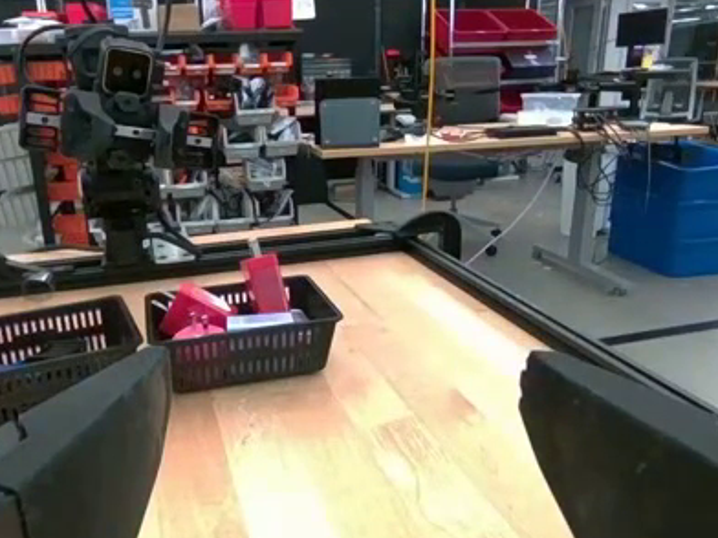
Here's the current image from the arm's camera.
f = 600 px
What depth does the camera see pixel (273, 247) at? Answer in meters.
around 0.765 m
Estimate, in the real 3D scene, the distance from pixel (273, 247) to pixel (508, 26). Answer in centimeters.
around 412.8 cm
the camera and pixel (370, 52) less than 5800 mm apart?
yes
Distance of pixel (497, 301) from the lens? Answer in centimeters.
around 62.2 cm
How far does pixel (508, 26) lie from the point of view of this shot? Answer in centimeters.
around 434.4 cm
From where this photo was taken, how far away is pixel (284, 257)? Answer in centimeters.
around 75.4 cm
